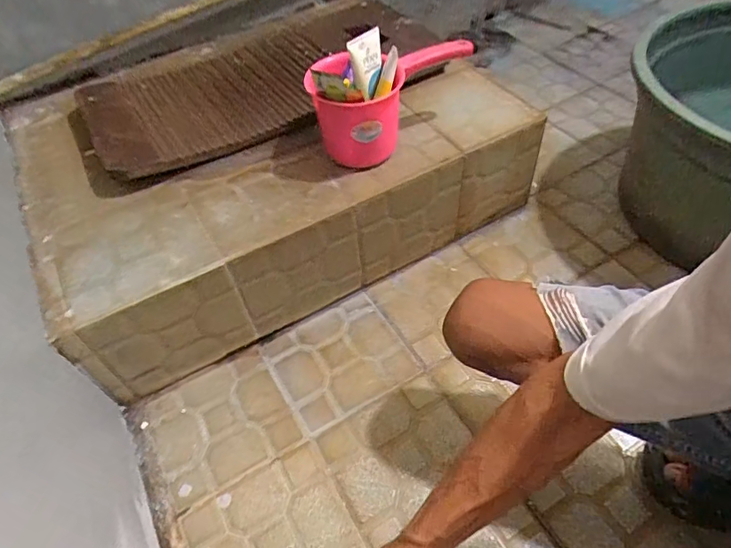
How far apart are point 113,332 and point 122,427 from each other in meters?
0.162

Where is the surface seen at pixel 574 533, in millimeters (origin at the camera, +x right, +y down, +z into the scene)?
(259, 321, 628)

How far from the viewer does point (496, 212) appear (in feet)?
3.021

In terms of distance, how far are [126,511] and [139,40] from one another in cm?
90.2

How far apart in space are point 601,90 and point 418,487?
1.059 metres

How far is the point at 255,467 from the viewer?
713 mm

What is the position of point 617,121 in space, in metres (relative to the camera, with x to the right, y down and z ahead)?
(0.585, -0.354, 1.175)

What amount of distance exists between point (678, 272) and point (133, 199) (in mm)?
897

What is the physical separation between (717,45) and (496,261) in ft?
1.639

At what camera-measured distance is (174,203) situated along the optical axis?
0.790m

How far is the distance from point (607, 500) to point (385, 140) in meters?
0.573

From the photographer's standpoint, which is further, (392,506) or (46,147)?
(46,147)

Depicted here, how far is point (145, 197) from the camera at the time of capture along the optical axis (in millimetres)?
807

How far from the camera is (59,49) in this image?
1.033 m

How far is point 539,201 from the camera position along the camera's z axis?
979 mm

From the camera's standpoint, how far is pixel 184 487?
0.702m

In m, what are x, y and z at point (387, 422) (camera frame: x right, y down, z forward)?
(0.032, 0.219, 0.748)

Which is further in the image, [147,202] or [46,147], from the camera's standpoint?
[46,147]

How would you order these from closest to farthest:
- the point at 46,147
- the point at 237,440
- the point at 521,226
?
the point at 237,440 → the point at 521,226 → the point at 46,147

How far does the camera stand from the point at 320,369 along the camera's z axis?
0.800 m

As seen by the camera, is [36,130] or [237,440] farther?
[36,130]

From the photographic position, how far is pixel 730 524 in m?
0.615

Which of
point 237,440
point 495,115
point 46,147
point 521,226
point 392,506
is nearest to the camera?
point 392,506
